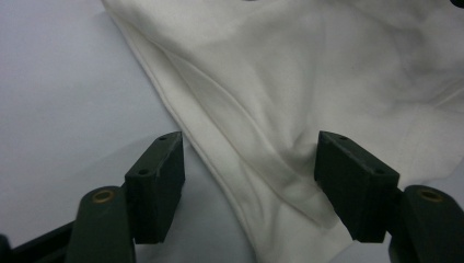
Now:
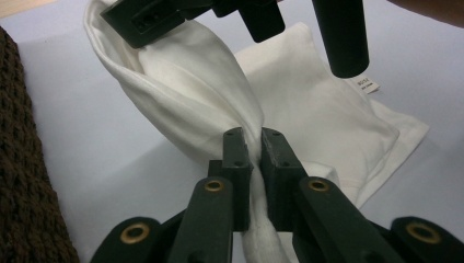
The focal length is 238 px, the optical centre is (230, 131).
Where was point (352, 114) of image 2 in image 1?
[356, 50]
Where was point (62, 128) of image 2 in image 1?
out of view
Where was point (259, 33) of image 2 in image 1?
moved
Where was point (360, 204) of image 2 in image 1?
hidden
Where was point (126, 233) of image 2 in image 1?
on the gripper
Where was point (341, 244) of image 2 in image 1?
on the gripper
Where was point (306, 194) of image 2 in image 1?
on the gripper
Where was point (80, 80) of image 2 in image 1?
out of view
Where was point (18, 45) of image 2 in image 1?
out of view
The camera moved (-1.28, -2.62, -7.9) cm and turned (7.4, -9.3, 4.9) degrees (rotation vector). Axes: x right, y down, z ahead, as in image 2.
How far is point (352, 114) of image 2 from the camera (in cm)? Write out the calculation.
In image 1: (356, 50)
Lens distortion: small
Without the rotation = (356, 50) rotated by (-7.4, 9.3, -4.9) degrees = (397, 64)
Shift in y = 64 - 114 = -50 px
Pixels from centre = 64 - 131 = -67 px
Depth = (focal length · move down - pixels from centre · move ahead) / shift = (238 · (-2.62) - (-67) · (-7.9)) / (-50) = (-623.56 - 529.3) / (-50) = -1152.86 / (-50) = 23.1 cm
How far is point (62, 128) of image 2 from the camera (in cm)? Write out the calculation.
In image 1: out of view, so can't triangulate
Estimated depth ≈ 21.6 cm
